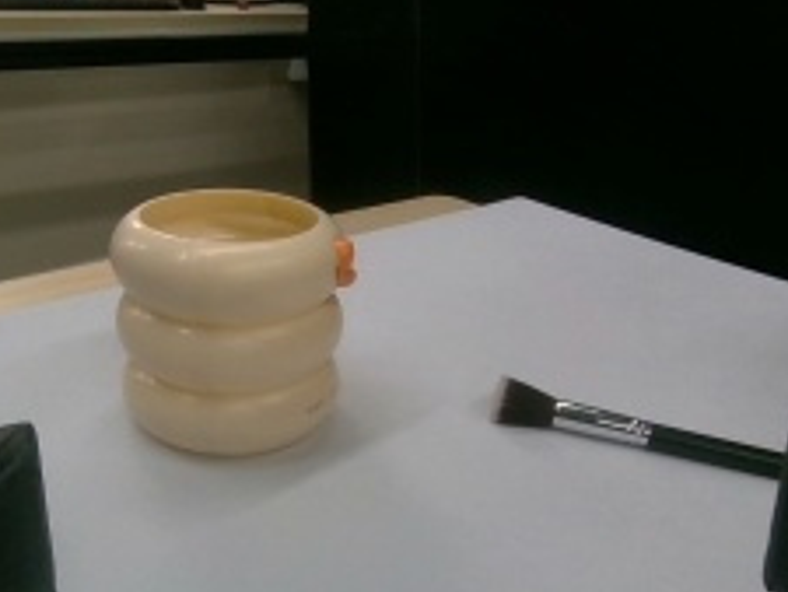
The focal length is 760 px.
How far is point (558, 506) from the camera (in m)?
0.327
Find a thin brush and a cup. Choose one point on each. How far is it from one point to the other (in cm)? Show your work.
Thin brush: pixel (530, 408), depth: about 37.5 cm
Cup: pixel (232, 257), depth: about 29.7 cm
Offset in the image plane: about 14.9 cm
Depth offset = 37.5 - 29.7 = 7.8 cm
Distance = sqrt(offset in the image plane^2 + depth offset^2) = sqrt(14.9^2 + 7.8^2) = 16.8 cm
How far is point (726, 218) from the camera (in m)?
1.060
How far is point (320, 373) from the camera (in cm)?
34.6
